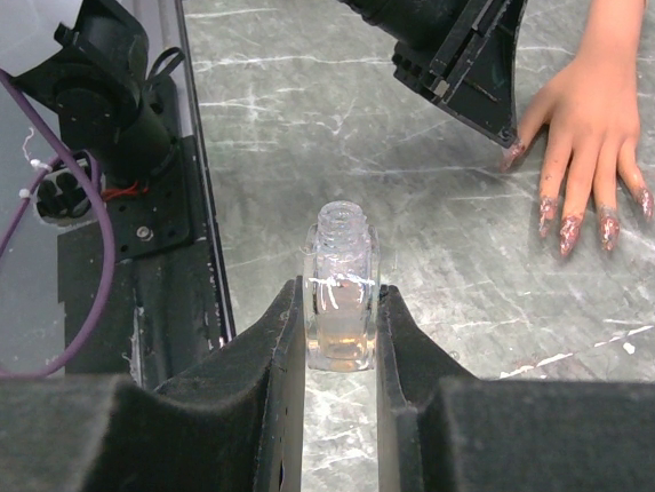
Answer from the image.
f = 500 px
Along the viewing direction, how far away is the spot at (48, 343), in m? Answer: Approx. 0.393 m
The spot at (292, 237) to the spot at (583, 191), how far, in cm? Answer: Approx. 22.4 cm
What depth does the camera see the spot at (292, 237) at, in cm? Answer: Approx. 40.2 cm
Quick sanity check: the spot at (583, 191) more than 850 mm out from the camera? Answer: No
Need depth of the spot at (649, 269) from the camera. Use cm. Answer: Approx. 33.4 cm
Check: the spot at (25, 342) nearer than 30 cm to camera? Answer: No
